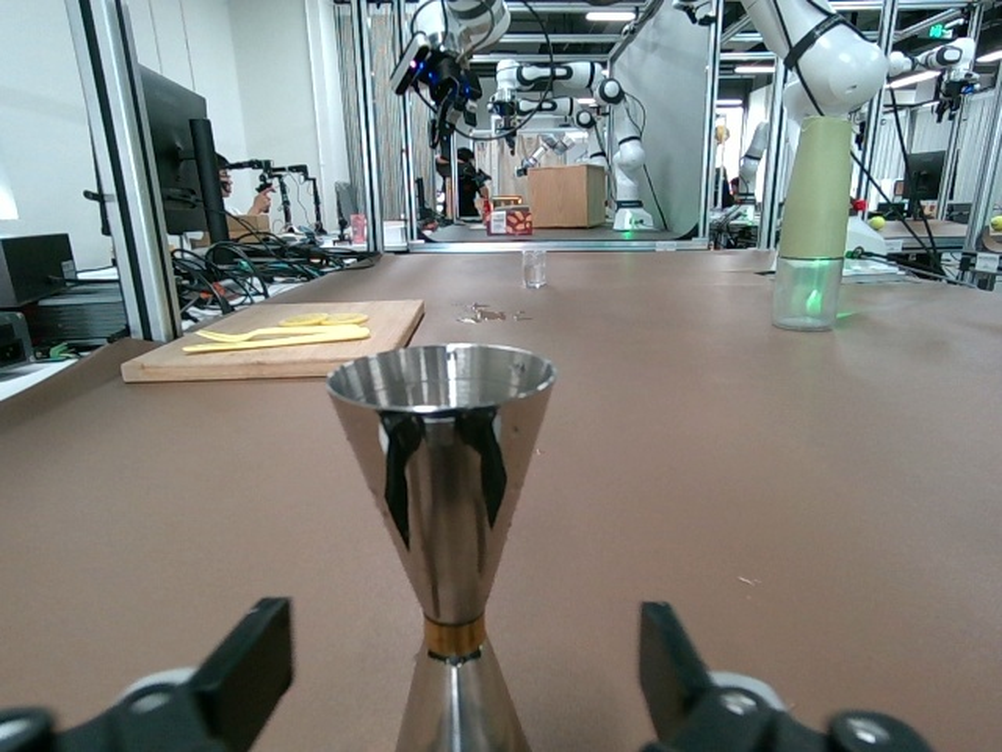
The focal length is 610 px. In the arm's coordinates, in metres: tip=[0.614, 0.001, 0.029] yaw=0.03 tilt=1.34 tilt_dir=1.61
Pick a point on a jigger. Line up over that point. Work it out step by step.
Jigger: at (442, 472)
Going straight down, the gripper lands at: (477, 728)
Offset right in the image ~ -0.002 m
Offset up in the image ~ -0.020 m, after correcting for the viewing angle (in raw pixels, the point is above the landing spot)
Image right, in the arm's axes = (cos(yaw), sin(yaw)) = (cos(0.03), sin(0.03)) = (1.000, 0.030)
Image up, in the arm's axes = (-sin(yaw), cos(yaw)) = (-0.030, 1.000)
Move = offset right * image right + offset up * image up = -0.002 * (1.000, 0.030) + (-0.020) * (-0.030, 1.000) = (-0.001, -0.020) m
New position = tip + move = (0.614, 0.001) + (-0.001, -0.020) = (0.613, -0.019) m
Distance to move = sqrt((-0.001)**2 + (-0.020)**2) = 0.02002 m
Lined up already (within 0.02 m)? 0.02002 >= 0.02, so no
